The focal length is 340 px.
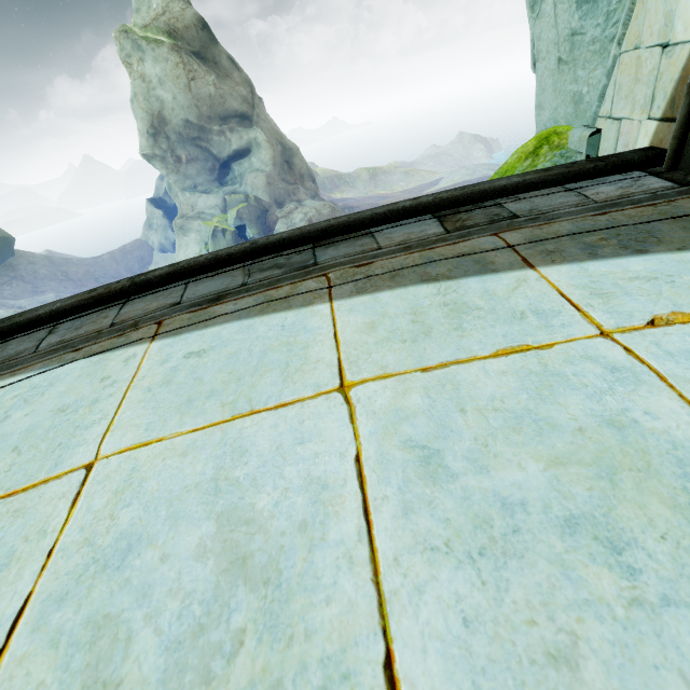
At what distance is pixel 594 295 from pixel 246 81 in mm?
45524

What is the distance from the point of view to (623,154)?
94.0 inches

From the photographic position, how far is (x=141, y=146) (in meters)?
35.6

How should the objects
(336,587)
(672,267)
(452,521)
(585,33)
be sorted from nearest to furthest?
(336,587)
(452,521)
(672,267)
(585,33)

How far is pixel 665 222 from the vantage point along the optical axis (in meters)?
1.60

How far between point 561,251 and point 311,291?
48.1 inches

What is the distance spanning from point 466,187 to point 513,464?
2436 mm

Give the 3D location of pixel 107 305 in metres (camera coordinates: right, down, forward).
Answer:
(-1.73, -0.29, 2.52)

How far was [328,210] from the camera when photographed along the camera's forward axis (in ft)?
118

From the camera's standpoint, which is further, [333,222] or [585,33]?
[585,33]

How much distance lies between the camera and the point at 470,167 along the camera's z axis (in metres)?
57.1

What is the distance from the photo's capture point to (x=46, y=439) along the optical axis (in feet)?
4.24

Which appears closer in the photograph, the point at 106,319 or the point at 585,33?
the point at 106,319

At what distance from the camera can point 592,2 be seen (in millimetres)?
3467

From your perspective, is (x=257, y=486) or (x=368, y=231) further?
(x=368, y=231)

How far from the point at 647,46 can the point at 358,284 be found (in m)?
2.70

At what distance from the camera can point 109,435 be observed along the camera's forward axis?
1226mm

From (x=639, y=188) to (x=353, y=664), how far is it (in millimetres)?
2683

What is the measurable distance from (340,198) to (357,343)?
6263cm

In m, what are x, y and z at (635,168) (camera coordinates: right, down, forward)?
(1.93, -1.17, 2.29)

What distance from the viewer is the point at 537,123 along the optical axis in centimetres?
495

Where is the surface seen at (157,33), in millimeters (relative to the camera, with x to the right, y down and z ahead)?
(-17638, -29329, 32531)

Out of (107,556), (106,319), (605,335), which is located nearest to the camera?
(107,556)
